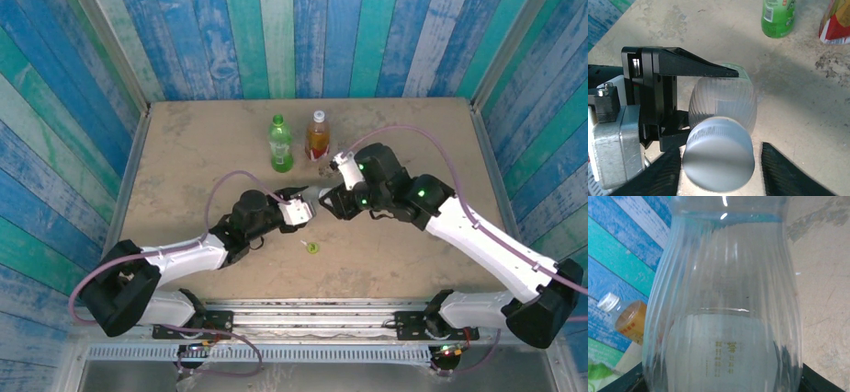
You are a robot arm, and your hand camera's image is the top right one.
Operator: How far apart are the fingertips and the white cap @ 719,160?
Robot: 1.2 centimetres
